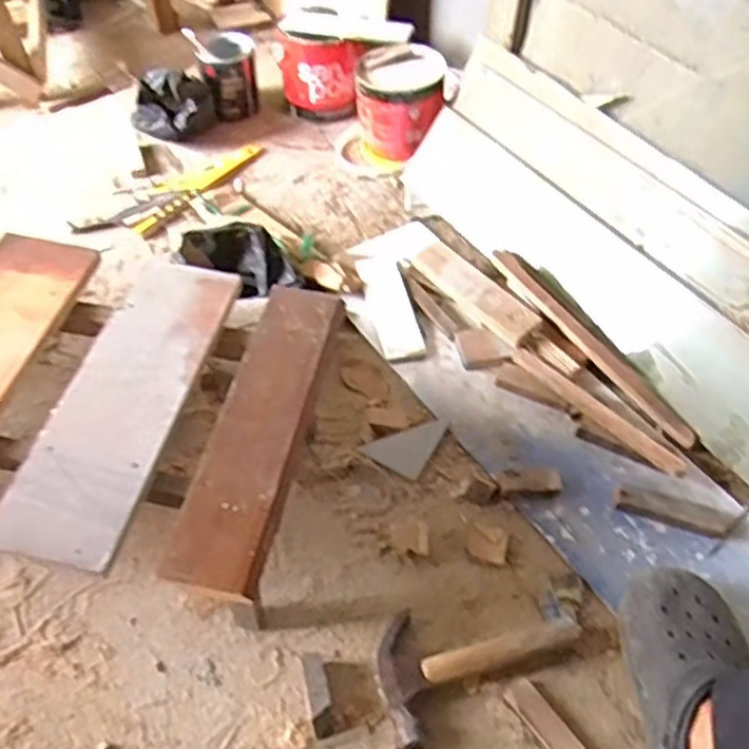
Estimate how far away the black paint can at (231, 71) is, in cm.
143.4
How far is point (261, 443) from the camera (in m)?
0.71
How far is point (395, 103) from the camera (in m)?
1.23
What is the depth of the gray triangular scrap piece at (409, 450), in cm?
96.9
